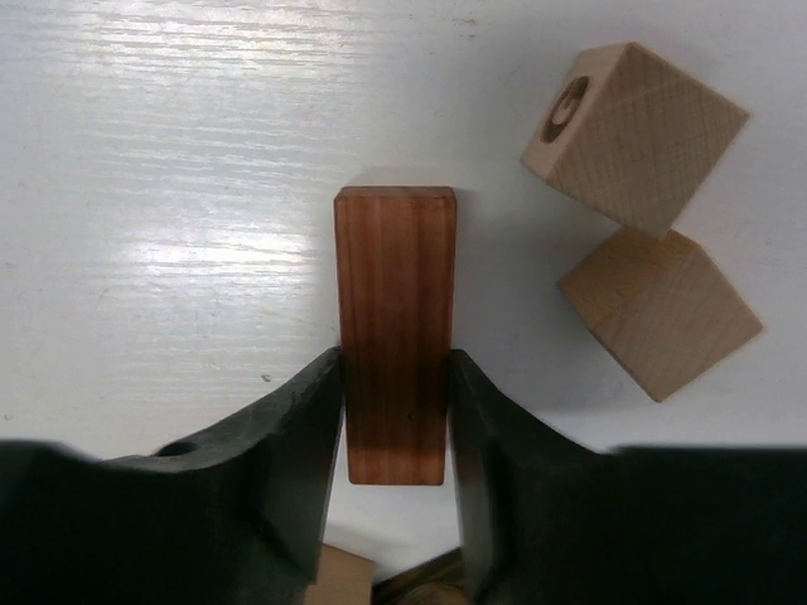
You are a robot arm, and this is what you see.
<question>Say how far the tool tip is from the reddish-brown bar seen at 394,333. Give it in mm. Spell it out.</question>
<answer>twenty millimetres</answer>
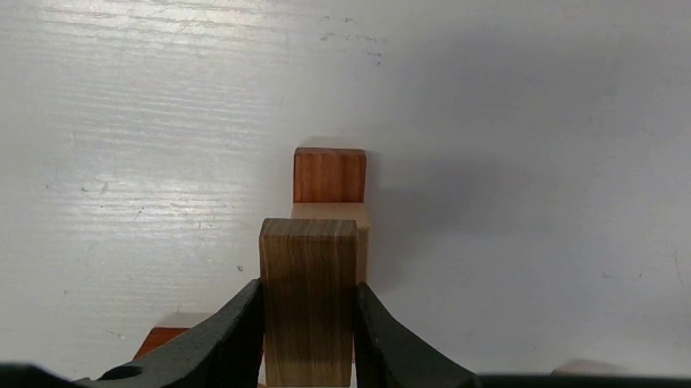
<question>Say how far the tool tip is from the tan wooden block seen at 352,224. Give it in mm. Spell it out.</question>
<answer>twenty-seven millimetres</answer>
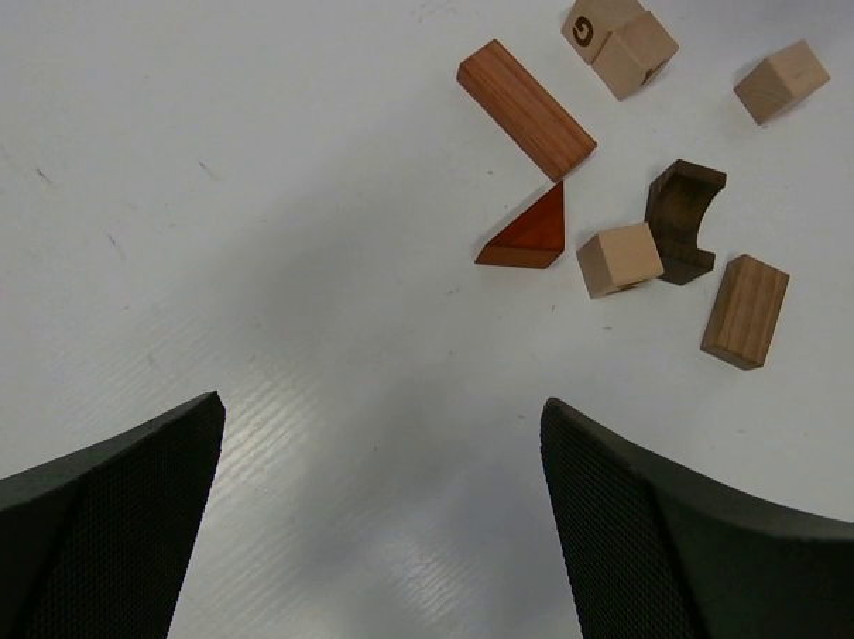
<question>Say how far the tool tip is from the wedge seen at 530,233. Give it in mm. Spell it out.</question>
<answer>one hundred seventy-two millimetres</answer>
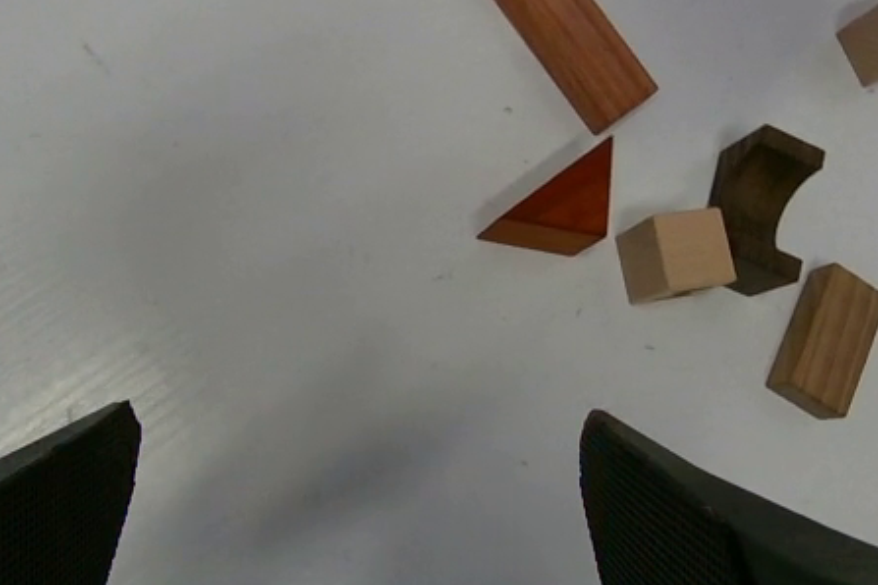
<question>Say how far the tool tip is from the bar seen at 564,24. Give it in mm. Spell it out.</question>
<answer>two hundred twenty-nine millimetres</answer>
